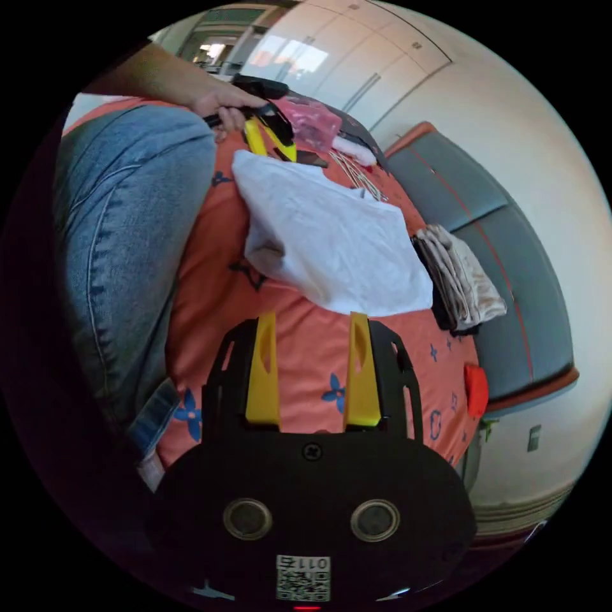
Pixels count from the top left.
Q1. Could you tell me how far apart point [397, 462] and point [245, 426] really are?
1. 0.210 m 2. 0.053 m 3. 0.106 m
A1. 2

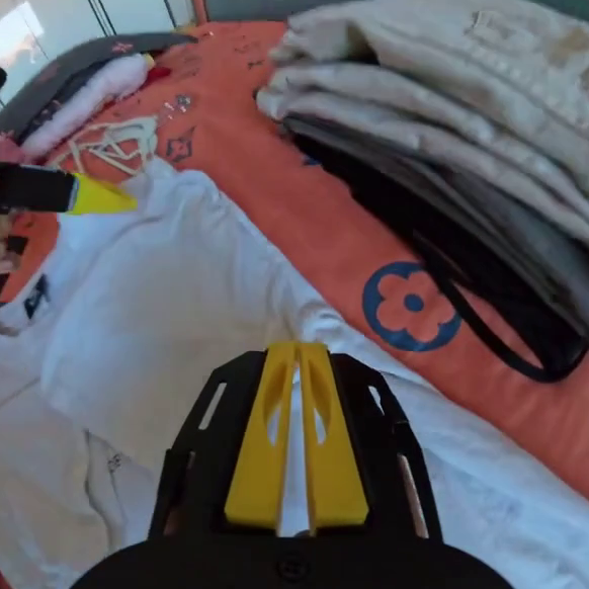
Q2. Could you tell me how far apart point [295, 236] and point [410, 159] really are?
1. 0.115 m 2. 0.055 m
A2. 1

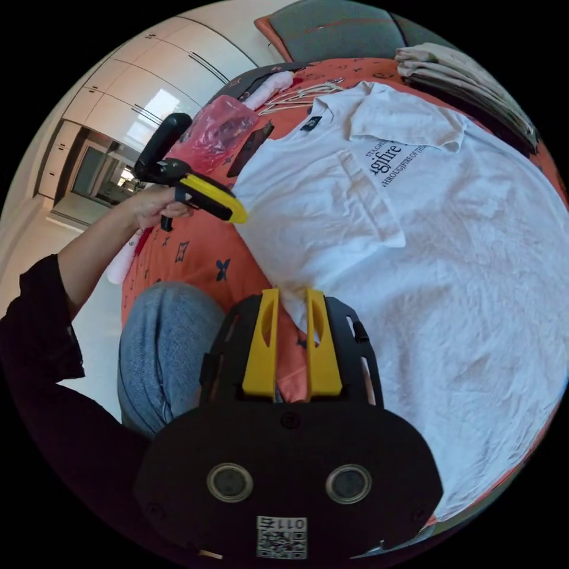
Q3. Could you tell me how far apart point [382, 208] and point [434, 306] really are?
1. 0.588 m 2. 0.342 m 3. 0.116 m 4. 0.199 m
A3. 3

